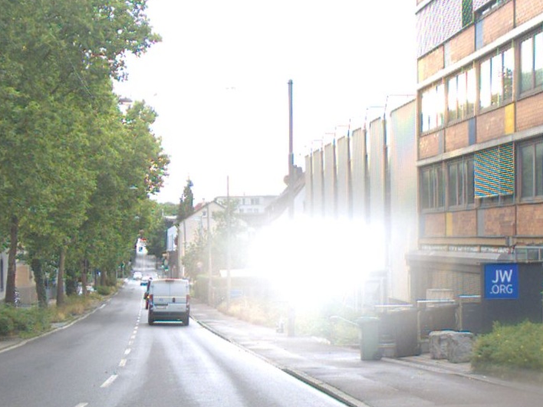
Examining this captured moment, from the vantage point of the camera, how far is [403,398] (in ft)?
54.3

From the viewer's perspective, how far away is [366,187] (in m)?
71.2

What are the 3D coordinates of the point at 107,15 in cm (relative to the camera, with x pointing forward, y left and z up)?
(4009, 528, 574)

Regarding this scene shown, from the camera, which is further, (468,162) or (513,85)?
(468,162)

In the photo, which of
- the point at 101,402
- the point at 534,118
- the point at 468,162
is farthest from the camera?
the point at 468,162

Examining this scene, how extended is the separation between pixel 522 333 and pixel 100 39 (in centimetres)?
2210

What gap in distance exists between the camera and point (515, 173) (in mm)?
42104

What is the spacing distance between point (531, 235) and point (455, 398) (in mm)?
25160

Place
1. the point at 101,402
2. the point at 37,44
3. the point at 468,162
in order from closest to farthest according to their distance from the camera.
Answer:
the point at 101,402 < the point at 37,44 < the point at 468,162

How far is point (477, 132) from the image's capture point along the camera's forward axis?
4727 cm

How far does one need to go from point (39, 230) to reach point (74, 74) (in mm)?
10928

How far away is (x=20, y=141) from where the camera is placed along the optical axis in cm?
3558

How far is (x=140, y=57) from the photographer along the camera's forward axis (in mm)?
40750

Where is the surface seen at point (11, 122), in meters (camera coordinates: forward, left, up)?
(36.93, 7.77, 2.32)

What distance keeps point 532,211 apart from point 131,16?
1426 cm

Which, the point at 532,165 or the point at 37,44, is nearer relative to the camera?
the point at 37,44

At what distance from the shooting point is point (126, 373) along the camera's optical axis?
2286cm

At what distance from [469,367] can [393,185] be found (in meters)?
40.2

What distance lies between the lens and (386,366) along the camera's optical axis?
2407 centimetres

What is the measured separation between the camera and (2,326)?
1535 inches

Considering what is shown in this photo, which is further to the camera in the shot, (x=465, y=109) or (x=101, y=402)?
(x=465, y=109)

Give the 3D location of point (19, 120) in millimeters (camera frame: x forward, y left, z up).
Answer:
(37059, 7552, 2360)

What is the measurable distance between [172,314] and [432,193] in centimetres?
1451
